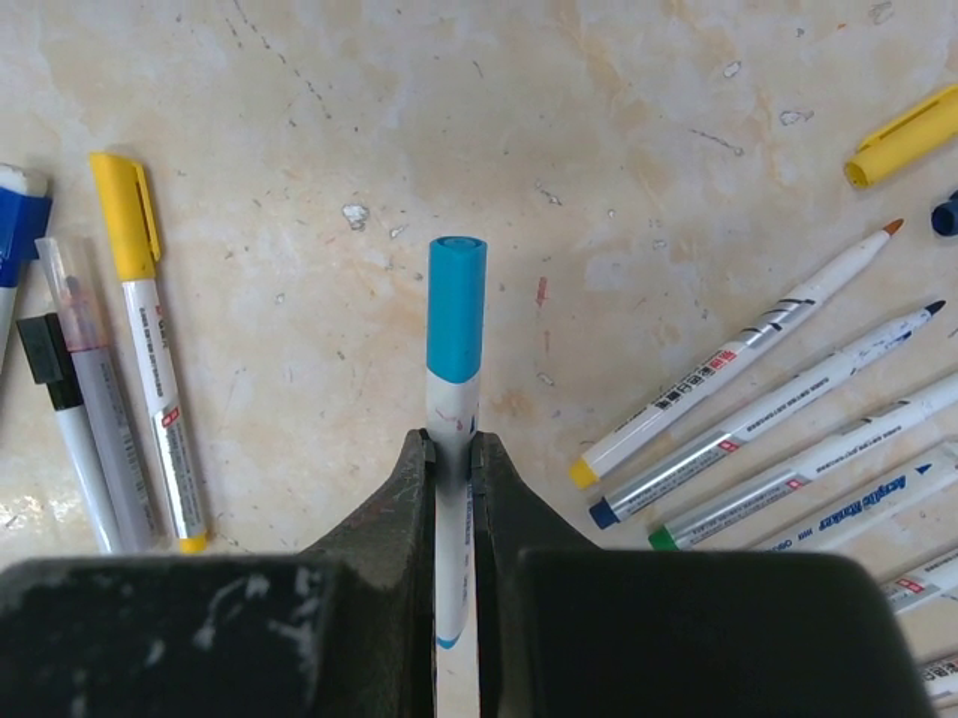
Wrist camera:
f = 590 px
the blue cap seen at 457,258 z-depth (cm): 11.9
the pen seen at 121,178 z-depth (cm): 18.9
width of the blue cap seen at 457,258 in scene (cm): 1.2
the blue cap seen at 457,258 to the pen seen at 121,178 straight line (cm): 13.8
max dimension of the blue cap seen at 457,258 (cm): 3.1
